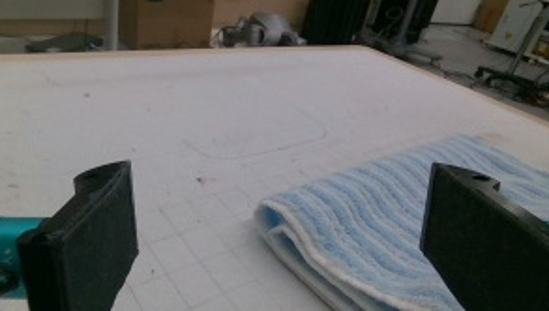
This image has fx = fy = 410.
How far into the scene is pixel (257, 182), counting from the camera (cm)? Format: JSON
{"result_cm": 29.0}

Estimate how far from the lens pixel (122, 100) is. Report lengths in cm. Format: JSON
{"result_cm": 35.9}

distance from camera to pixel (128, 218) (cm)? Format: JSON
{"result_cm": 9.1}

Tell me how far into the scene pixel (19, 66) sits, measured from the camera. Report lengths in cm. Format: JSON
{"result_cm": 37.5}

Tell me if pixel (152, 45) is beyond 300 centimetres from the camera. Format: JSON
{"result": false}

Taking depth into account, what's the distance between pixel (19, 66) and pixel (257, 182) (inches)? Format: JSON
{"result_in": 10.7}

